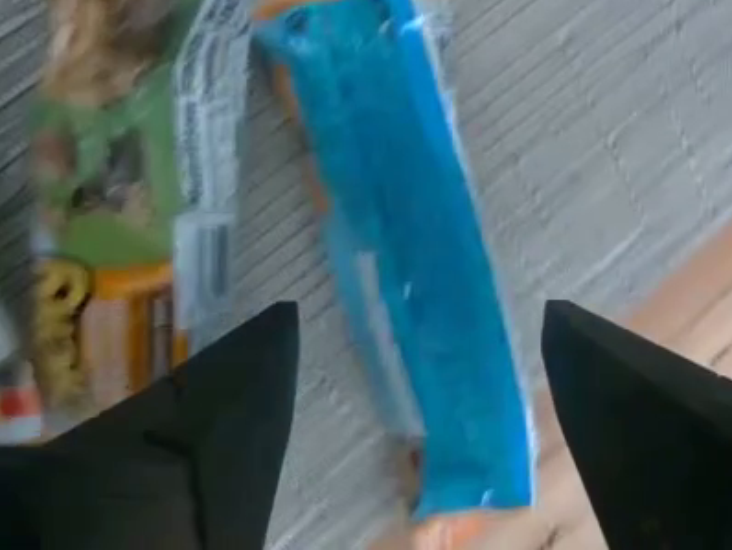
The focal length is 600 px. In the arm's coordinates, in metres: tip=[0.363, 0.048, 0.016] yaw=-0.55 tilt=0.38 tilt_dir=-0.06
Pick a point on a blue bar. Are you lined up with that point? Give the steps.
Blue bar: at (401, 286)
Spot straight below the gripper: (388, 295)
Gap right in the image ≈ 0.002 m
Gap up in the image ≈ 0.002 m
Image right, in the arm's axes = (cos(yaw), sin(yaw)) = (cos(-0.55), sin(-0.55)) = (0.853, -0.523)
Image up, in the arm's axes = (-sin(yaw), cos(yaw)) = (0.523, 0.853)
Move = gap right * image right + gap up * image up = 0.002 * (0.853, -0.523) + 0.002 * (0.523, 0.853) = (0.003, 0.001) m
Target = tip + move = (0.363, 0.048) + (0.003, 0.001) = (0.366, 0.049) m
Distance to move = sqrt(0.003^2 + 0.001^2) = 0.003 m
Lined up (within 0.02 m)? 0.003 < 0.02, so yes
